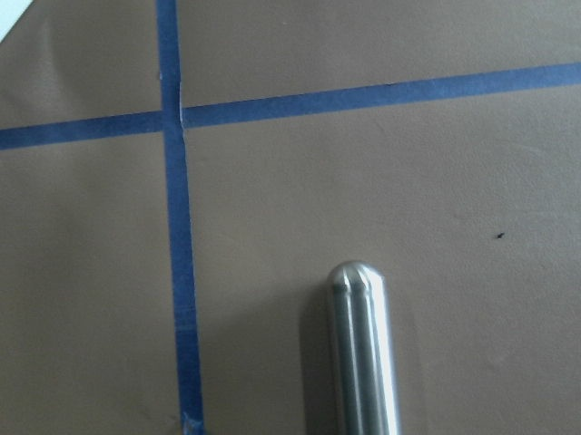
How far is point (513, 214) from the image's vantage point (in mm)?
180

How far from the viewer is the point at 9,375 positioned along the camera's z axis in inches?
7.26

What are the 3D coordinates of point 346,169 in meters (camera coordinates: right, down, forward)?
(0.024, -0.022, 0.186)

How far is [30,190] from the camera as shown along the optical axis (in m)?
0.193

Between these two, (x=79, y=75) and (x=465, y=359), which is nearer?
(x=465, y=359)

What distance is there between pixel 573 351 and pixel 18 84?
273mm

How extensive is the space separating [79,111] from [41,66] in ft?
0.099

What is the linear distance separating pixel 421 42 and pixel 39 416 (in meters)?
0.236

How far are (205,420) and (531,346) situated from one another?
13.9 centimetres

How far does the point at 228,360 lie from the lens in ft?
0.590

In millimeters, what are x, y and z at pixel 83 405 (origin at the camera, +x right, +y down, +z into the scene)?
(-89, 80, 181)

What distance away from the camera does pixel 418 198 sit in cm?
18.3

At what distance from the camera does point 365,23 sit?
193mm

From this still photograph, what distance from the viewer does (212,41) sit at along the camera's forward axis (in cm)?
19.6

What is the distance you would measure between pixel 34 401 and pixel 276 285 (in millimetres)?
117

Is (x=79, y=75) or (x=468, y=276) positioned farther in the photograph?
(x=79, y=75)

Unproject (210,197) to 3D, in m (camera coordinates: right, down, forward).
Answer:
(-0.036, -0.010, 0.188)

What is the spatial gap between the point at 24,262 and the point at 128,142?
7.1 cm

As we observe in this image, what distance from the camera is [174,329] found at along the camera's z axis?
0.183m

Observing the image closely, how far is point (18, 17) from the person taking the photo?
0.202 metres
